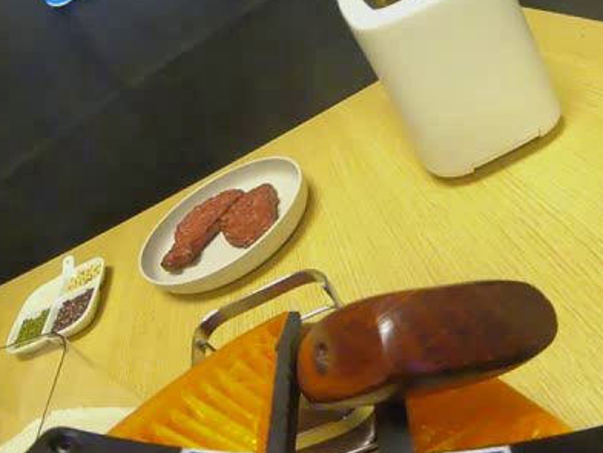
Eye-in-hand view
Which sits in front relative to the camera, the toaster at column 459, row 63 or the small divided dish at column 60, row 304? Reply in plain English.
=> Between the toaster at column 459, row 63 and the small divided dish at column 60, row 304, the lens is nearest to the toaster.
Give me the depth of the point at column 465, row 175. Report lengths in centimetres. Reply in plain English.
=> Measured from the camera, the point at column 465, row 175 is 37.4 cm away.
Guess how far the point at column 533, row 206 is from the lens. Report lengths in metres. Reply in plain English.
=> The camera sees the point at column 533, row 206 at a depth of 0.306 m.
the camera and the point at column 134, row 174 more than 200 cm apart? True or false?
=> False.
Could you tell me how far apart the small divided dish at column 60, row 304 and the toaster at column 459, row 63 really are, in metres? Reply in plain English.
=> The direct distance between the small divided dish at column 60, row 304 and the toaster at column 459, row 63 works out to 0.539 m.
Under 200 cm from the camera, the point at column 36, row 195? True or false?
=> True.
